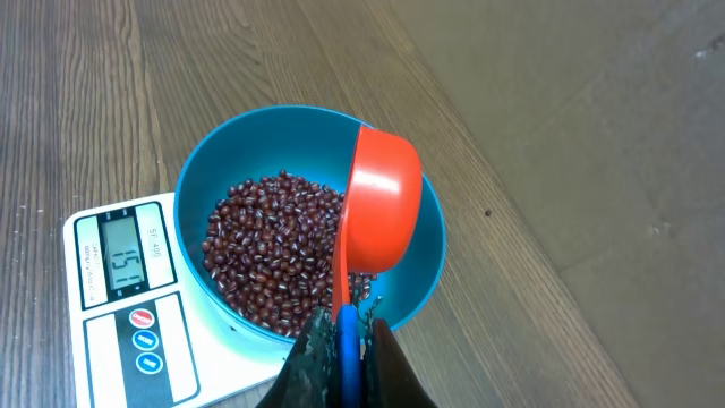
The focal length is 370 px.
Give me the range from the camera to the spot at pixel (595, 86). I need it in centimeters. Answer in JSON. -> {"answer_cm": 35.9}
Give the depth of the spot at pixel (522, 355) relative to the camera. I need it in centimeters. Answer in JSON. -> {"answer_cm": 34.4}
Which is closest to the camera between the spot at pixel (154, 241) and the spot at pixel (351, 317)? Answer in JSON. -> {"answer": "spot at pixel (351, 317)"}
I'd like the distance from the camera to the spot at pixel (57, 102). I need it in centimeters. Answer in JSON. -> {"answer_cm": 31.8}
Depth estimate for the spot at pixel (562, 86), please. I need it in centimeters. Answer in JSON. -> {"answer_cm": 38.6}
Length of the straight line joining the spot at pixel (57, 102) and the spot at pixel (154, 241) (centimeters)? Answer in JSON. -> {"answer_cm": 17.2}
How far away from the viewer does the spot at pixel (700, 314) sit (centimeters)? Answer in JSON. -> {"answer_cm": 30.9}
